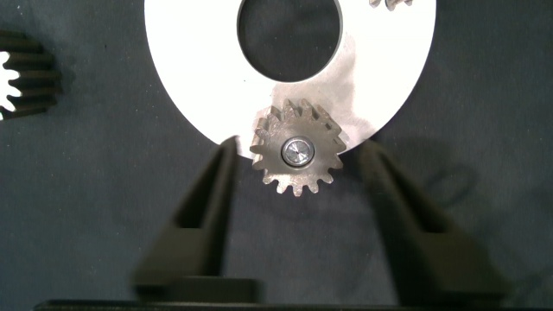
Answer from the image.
What's the z-distance of the seated gear at [297, 152] from the camera in metres? Round it. Answer in a sentence.
Its depth is about 0.12 metres.

Is the spot at [404, 12] nearer than 0.19 metres to the camera or not? (Y/N)
Y.

Estimate depth: the spot at [421, 152]. (in metres) Round it. Tell me briefly.
Estimated at 0.16 metres.

Is the spot at [376, 149] less than 0.2 metres out from the lens? (Y/N)
Y.

How far away from the viewer does the spot at [532, 180] sit in metres? Round it. Answer in a sentence.
I'd say 0.17 metres.

How far away from the viewer does the spot at [245, 19] sit in metres? Round it. Answer in a sentence.
I'd estimate 0.14 metres.

